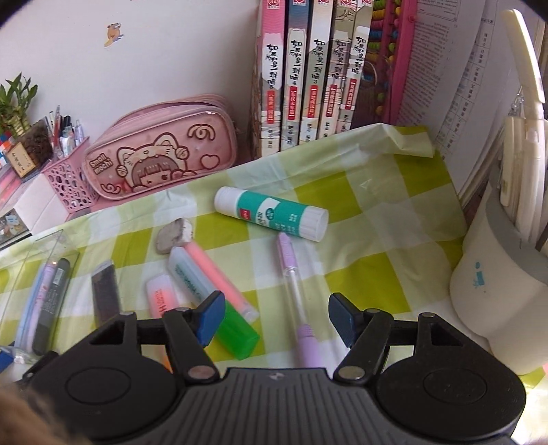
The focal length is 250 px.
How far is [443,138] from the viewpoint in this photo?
0.651ft

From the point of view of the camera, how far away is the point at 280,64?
0.578 feet

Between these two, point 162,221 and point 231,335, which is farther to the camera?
point 162,221

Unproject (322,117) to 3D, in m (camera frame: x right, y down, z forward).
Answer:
(0.043, -0.111, 0.213)

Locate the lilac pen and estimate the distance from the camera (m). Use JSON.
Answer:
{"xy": [295, 291], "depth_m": 0.190}

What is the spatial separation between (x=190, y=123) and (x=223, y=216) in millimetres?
126

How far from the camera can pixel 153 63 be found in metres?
0.274

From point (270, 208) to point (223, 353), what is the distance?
0.422 ft

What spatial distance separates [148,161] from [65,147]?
0.501 ft

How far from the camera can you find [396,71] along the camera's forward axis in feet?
0.752

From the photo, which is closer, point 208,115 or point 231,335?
point 231,335

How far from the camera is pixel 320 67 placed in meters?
0.178

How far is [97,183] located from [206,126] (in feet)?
0.602

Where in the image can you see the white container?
(497,291)

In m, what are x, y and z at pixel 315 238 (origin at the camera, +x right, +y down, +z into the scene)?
(0.034, 0.000, 0.217)

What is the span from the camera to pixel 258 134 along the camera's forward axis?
248 millimetres

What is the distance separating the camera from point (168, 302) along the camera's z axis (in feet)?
0.612

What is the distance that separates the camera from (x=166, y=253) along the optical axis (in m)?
0.242
